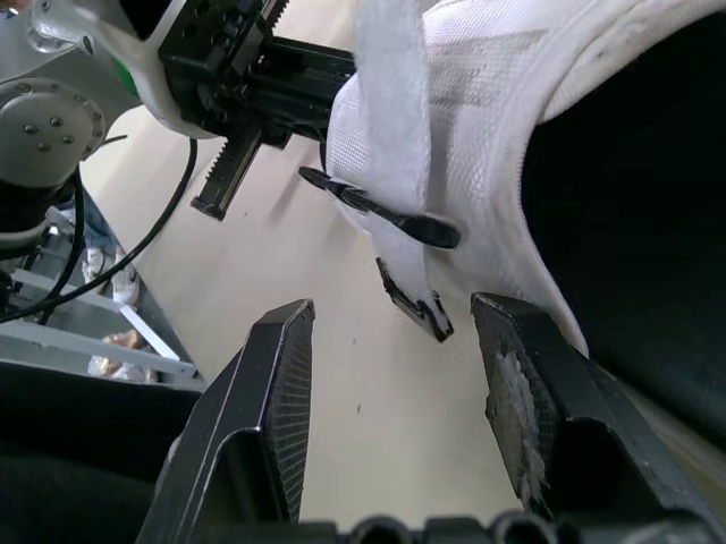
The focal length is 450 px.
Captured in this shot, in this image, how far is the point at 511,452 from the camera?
0.076 m

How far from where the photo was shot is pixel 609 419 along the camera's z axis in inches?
2.41

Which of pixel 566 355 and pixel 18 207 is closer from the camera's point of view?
pixel 566 355

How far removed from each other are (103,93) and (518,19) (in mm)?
191

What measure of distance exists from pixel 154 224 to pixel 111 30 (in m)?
0.172

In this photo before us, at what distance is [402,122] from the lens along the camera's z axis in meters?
0.088

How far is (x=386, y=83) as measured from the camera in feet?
0.282

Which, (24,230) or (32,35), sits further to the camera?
(24,230)

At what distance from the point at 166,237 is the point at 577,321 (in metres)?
0.272

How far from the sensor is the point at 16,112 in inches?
7.35

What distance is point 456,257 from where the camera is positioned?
0.317 feet

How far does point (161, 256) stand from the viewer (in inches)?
11.24

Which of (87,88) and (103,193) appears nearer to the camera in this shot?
(87,88)

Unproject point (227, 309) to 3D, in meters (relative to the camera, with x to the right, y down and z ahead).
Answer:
(-0.070, 0.018, 0.224)

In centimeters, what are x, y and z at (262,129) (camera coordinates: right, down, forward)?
(-4.1, -5.8, 17.5)

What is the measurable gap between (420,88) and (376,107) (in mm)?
11

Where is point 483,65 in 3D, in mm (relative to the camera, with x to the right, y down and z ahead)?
(23, -42, 87)

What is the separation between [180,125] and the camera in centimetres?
17.6

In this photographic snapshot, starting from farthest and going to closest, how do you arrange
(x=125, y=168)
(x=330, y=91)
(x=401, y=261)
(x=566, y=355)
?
(x=125, y=168), (x=330, y=91), (x=401, y=261), (x=566, y=355)

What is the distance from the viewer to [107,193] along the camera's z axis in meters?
0.388

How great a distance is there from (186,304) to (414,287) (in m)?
0.178

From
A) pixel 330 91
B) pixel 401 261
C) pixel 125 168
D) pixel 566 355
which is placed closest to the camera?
pixel 566 355

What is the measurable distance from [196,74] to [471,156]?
11.4cm
